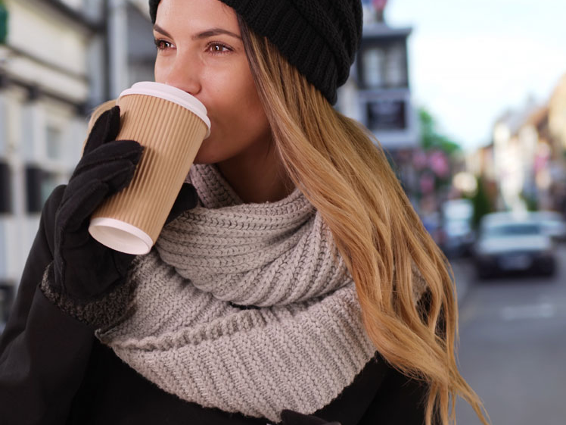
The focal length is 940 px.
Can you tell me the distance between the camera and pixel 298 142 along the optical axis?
159cm

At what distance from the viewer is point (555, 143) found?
3089 inches

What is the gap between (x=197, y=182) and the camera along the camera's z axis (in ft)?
5.54

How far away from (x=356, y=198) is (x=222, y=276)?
26cm

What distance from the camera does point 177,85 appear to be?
1.49 metres

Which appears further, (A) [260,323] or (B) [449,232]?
(B) [449,232]

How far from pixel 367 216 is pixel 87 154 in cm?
55

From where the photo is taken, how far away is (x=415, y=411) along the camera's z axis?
1.75 meters

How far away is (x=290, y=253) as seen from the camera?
1.62m

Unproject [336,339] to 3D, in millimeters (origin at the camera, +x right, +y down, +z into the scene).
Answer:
(90, 215, 1610)

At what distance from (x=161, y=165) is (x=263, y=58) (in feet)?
1.20

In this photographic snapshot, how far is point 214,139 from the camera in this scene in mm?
1536

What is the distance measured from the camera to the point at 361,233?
160 cm

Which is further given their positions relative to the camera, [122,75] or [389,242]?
[122,75]

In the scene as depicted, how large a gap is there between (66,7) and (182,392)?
8270mm

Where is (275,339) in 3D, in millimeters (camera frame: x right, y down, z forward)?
(-12, 211, 1569)

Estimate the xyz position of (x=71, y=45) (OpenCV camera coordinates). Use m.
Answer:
(-2.24, -1.78, 9.90)

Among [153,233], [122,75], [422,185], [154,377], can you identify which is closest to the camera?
[153,233]

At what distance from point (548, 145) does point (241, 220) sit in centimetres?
8354

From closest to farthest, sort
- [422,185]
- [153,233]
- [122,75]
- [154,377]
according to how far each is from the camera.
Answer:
[153,233] → [154,377] → [122,75] → [422,185]

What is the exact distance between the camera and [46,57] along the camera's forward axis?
8.99m

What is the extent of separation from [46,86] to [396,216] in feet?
25.7
